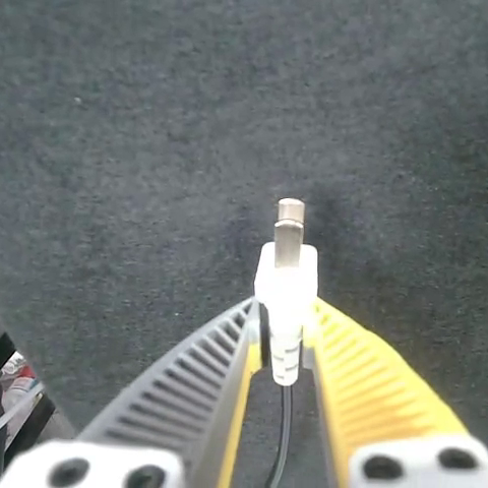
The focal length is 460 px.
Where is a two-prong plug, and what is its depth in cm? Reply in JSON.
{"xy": [285, 280], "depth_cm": 11.5}
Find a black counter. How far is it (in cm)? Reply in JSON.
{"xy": [470, 153], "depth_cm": 13.4}
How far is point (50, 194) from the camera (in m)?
0.141
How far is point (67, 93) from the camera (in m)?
0.126
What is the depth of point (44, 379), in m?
0.177
